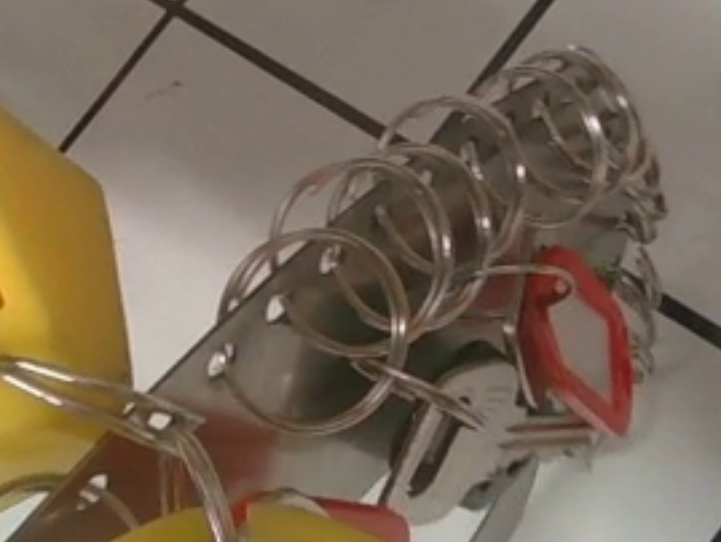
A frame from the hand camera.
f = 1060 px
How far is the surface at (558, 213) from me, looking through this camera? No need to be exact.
15 cm
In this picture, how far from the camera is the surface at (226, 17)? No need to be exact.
30 cm
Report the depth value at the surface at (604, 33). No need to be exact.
25 cm
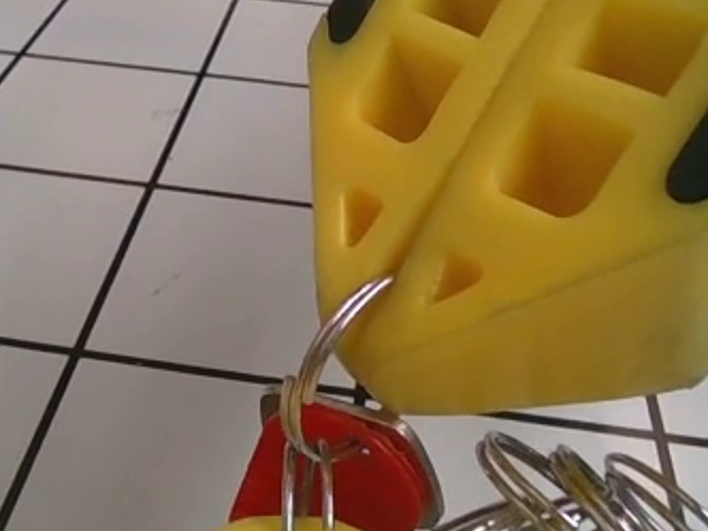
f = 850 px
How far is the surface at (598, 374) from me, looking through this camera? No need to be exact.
9 cm
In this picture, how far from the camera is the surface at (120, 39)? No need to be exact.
46 cm
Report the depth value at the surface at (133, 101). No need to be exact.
41 cm
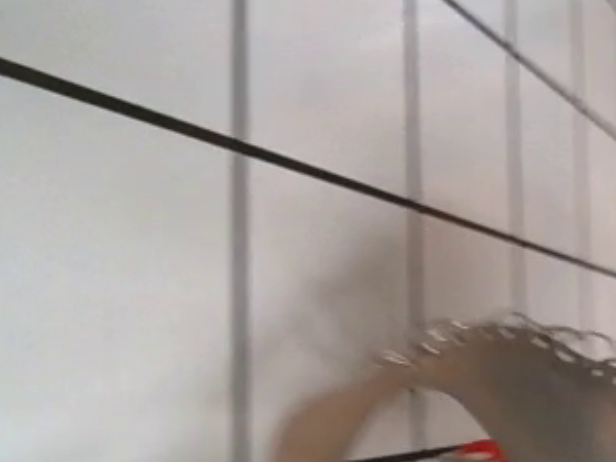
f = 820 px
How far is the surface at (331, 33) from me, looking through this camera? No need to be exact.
30 cm
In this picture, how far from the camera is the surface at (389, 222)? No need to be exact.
32 cm
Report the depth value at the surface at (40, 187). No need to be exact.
20 cm
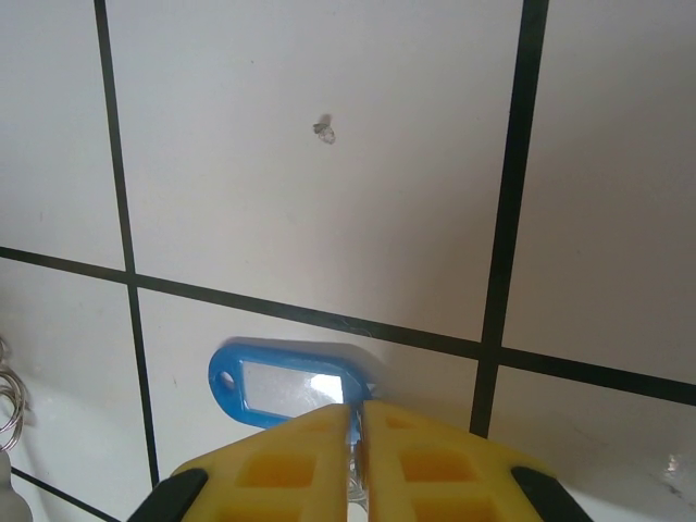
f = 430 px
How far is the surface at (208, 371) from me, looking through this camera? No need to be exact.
12 cm
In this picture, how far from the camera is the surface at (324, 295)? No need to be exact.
10 cm
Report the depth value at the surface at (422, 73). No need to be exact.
8 cm
